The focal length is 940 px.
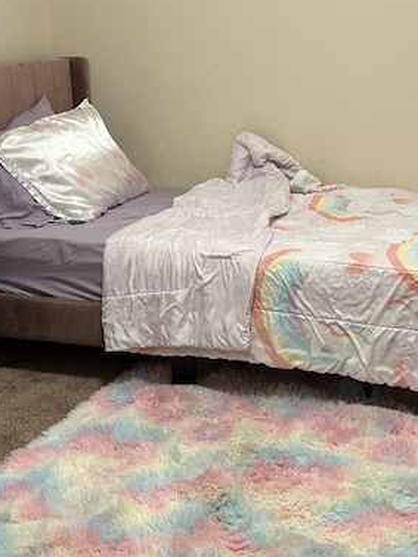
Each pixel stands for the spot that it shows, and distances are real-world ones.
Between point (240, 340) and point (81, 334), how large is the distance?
598 mm

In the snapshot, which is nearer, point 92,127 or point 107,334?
point 107,334

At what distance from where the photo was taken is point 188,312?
310cm

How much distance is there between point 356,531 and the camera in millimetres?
2310

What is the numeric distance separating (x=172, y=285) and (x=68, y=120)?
1086mm

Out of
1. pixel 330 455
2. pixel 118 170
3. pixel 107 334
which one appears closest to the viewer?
pixel 330 455

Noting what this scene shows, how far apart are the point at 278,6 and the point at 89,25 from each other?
2.98ft

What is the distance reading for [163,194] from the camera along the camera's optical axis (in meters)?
3.99

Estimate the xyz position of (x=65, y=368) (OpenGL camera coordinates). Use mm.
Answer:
(-509, -318, -3470)

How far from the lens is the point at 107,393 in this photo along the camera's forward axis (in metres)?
3.17

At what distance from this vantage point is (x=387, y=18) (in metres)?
3.74

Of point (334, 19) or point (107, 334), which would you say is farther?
point (334, 19)

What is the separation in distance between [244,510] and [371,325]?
752 mm

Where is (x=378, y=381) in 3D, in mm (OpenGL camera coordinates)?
(523, -317, -2895)

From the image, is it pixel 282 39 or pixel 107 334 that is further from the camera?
pixel 282 39

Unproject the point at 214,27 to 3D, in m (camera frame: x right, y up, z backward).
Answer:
(0.02, 1.10, -4.05)

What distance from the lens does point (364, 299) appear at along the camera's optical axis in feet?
9.44

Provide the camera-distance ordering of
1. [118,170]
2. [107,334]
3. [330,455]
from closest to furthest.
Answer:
[330,455]
[107,334]
[118,170]

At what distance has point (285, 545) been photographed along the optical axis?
227 cm

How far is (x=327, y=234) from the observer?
320cm

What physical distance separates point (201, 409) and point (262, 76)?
1655 millimetres

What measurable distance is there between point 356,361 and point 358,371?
1.3 inches

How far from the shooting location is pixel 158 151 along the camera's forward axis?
432 cm
